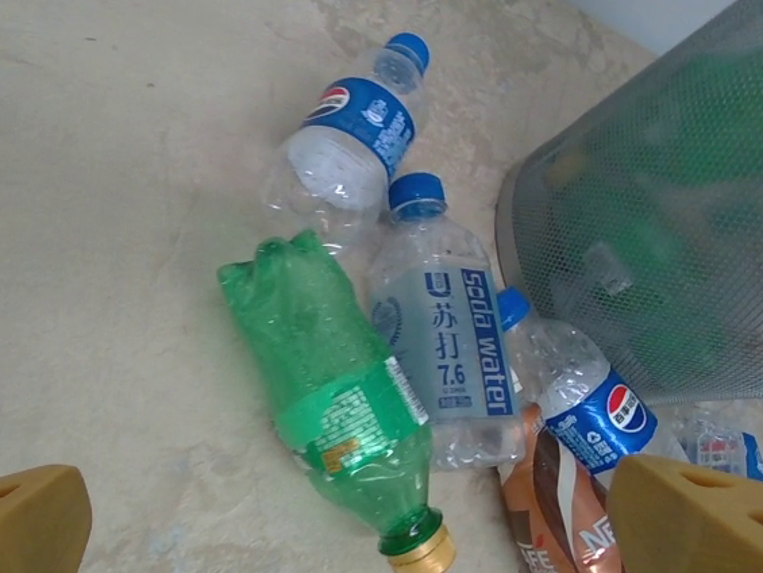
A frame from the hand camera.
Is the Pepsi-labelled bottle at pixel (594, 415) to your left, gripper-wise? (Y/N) N.
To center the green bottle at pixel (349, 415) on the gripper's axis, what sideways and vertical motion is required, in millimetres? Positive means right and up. (2, -64)
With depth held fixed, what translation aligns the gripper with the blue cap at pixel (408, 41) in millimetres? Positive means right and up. (39, 69)
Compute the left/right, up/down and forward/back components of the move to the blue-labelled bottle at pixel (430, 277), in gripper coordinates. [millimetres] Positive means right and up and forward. (43, -37, 169)
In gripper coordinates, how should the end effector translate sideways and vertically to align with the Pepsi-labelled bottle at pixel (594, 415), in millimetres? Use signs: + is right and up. (140, -118)
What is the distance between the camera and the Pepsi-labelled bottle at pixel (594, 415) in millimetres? 291
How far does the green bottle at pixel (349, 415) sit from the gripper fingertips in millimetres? 116
